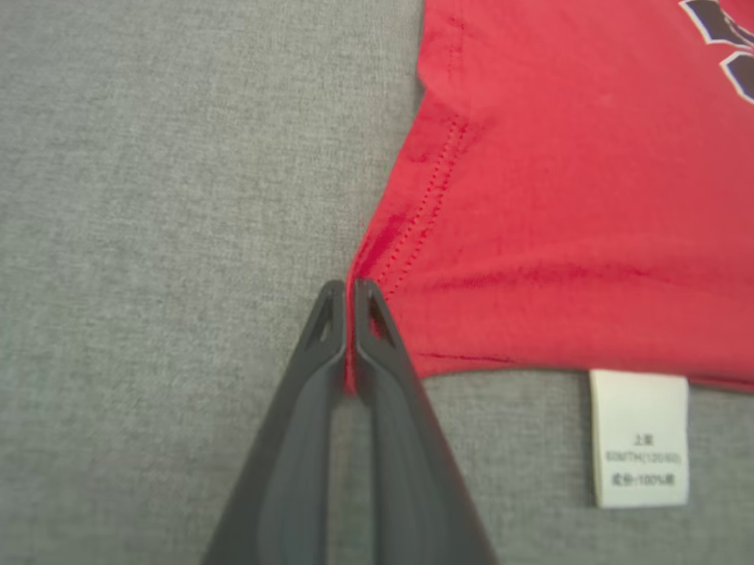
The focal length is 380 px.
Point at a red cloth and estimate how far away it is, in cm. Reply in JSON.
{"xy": [605, 228], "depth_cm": 12.1}
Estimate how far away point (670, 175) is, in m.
0.132
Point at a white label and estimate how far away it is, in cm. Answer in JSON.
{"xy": [640, 399], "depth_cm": 9.7}
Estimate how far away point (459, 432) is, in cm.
9.3
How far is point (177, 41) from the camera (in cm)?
14.1
